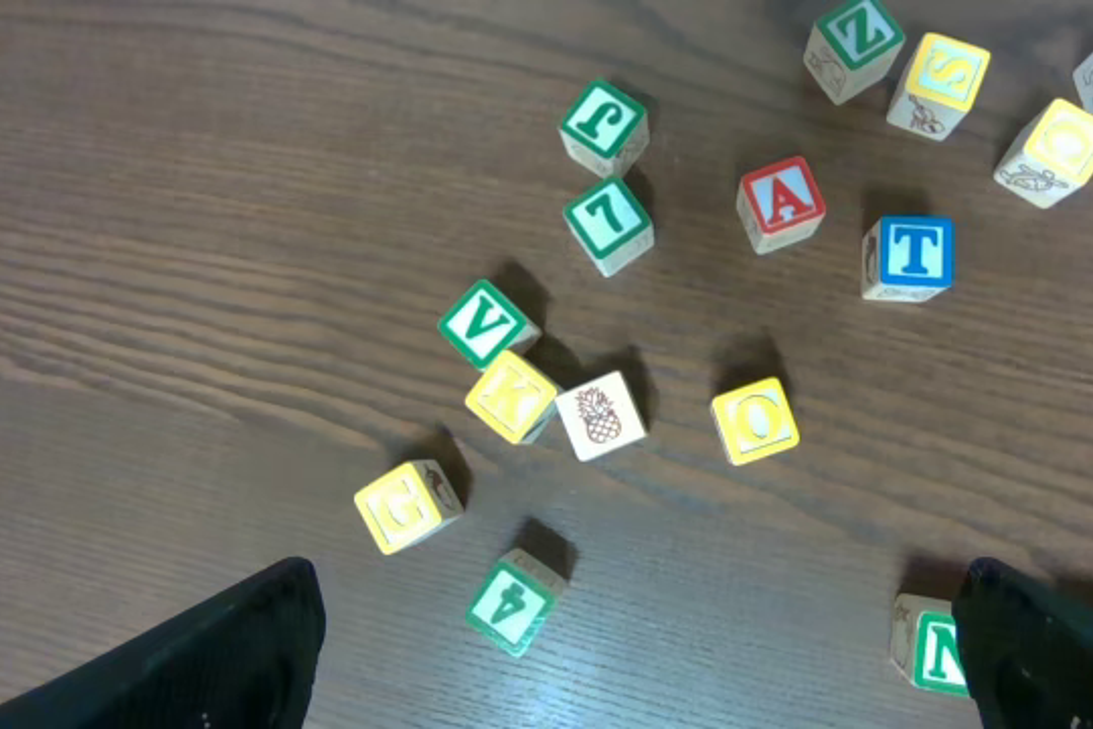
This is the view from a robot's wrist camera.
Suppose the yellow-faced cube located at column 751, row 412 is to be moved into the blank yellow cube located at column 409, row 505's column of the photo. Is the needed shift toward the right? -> No
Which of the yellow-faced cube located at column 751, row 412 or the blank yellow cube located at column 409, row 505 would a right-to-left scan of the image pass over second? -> The blank yellow cube
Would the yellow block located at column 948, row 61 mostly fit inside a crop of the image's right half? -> Yes
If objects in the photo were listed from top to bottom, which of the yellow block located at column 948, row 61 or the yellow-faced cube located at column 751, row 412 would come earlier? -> The yellow block
